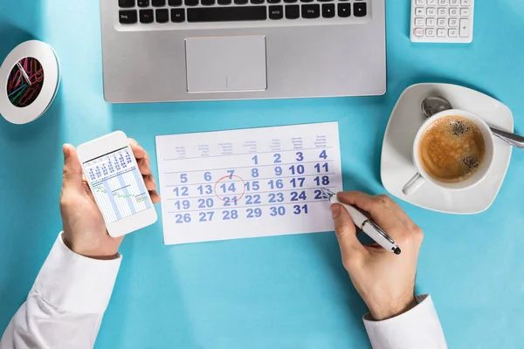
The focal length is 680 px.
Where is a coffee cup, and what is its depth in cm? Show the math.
Pixel: (465, 180)
Edges: (402, 190), (489, 128)
Size in the image = sqrt((489 - 402)^2 + (190 - 128)^2) = 107 px
True size ≈ 12.3 cm
Distance = focal length * true size / size in the image = 680 * 12.3 / 107 = 78.2 cm
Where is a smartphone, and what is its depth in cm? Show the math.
Pixel: (117, 183)
Edges: (98, 138), (135, 229)
Size in the image = sqrt((135 - 98)^2 + (229 - 138)^2) = 98 px
True size ≈ 11.6 cm
Distance = focal length * true size / size in the image = 680 * 11.6 / 98 = 80.5 cm
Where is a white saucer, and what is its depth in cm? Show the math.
Pixel: (404, 147)
Edges: (415, 85), (471, 213)
Size in the image = sqrt((471 - 415)^2 + (213 - 85)^2) = 140 px
True size ≈ 16.9 cm
Distance = focal length * true size / size in the image = 680 * 16.9 / 140 = 82.1 cm
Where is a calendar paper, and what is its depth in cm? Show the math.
Pixel: (247, 181)
Edges: (162, 194), (340, 169)
Size in the image = sqrt((340 - 162)^2 + (194 - 169)^2) = 180 px
True size ≈ 22.4 cm
Distance = focal length * true size / size in the image = 680 * 22.4 / 180 = 84.6 cm
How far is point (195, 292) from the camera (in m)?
0.841
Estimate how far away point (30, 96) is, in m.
0.823
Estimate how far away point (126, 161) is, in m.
0.789
